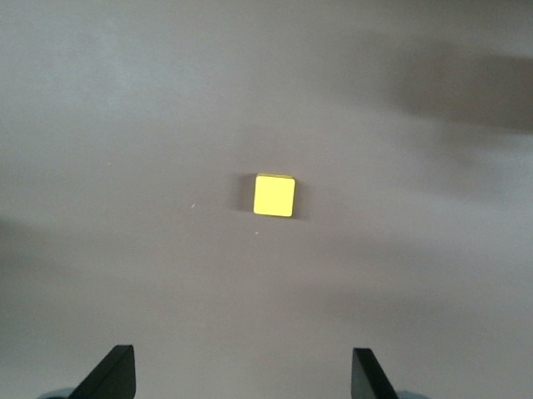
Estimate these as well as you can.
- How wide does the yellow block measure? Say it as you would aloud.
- Two inches
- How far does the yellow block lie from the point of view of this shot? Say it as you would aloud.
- Nineteen inches
